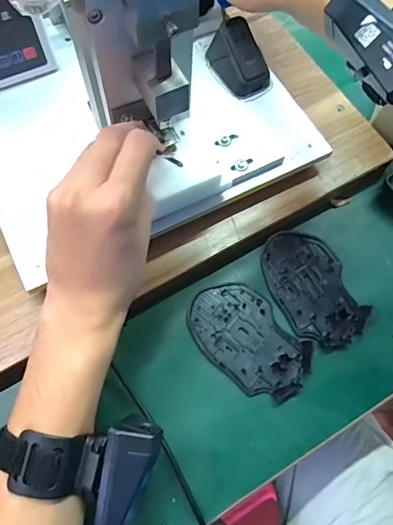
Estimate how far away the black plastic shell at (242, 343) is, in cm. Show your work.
Edges: (199, 292), (298, 392)
True size ≈ 12.7 cm
Size in the image = sqrt((298 - 199)^2 + (392 - 292)^2) = 141 px
Focal length ≈ 420 px
Depth = focal length * true size / size in the image = 420 * 12.7 / 141 = 37.8 cm
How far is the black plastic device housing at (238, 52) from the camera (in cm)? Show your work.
Edges: (223, 17), (259, 93)
True size ≈ 8.2 cm
Size in the image = sqrt((259 - 223)^2 + (93 - 17)^2) = 84 px
Depth = focal length * true size / size in the image = 420 * 8.2 / 84 = 41.0 cm
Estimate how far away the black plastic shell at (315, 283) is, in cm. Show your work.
Edges: (275, 235), (349, 343)
True size ≈ 12.6 cm
Size in the image = sqrt((349 - 275)^2 + (343 - 235)^2) = 131 px
Depth = focal length * true size / size in the image = 420 * 12.6 / 131 = 40.4 cm
